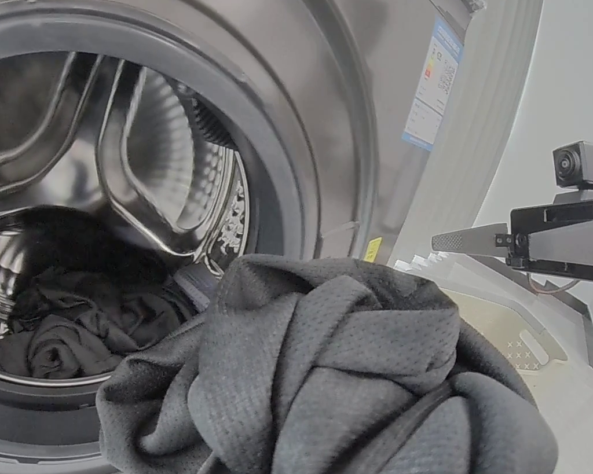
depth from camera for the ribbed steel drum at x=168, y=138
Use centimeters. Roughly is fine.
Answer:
42 cm.
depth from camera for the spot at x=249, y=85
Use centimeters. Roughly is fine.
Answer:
15 cm.
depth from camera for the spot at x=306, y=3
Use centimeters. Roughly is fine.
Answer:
14 cm.
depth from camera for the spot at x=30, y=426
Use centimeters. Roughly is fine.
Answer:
17 cm.
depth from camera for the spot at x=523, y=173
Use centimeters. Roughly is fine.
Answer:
172 cm.
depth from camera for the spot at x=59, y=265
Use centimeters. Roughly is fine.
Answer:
37 cm.
